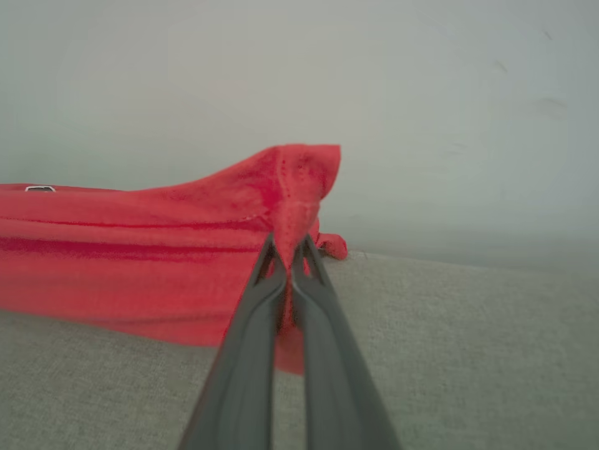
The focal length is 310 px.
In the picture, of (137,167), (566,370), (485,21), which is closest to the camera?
(566,370)

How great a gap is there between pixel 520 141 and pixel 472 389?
232 millimetres

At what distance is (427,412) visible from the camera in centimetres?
16.1

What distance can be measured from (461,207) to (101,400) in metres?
0.359

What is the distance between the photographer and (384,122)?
0.939 ft

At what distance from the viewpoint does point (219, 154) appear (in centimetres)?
32.5

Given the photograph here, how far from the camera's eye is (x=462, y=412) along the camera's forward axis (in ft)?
0.529

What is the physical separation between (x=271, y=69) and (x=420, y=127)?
0.147m

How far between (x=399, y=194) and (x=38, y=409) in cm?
33.9

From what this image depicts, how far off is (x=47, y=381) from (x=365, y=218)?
1.040 ft

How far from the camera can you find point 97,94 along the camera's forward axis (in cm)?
29.0

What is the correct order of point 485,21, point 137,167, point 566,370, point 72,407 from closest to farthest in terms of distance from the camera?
point 72,407, point 566,370, point 485,21, point 137,167

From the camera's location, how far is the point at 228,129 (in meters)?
0.305

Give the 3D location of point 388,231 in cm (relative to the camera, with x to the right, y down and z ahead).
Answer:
(10.8, 0.8, 37.7)

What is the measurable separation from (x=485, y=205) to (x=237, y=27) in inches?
12.03

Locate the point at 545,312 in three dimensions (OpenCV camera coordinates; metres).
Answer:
(0.176, 0.063, 0.219)

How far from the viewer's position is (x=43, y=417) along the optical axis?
0.485 ft

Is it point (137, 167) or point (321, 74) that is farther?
point (137, 167)

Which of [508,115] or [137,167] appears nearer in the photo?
[508,115]

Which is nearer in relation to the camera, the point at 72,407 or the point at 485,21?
the point at 72,407

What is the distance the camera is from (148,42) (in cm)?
25.4

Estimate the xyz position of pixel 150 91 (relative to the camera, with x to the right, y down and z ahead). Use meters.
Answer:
(-0.144, -0.129, 0.283)

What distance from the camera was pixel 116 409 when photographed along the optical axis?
15.3 cm
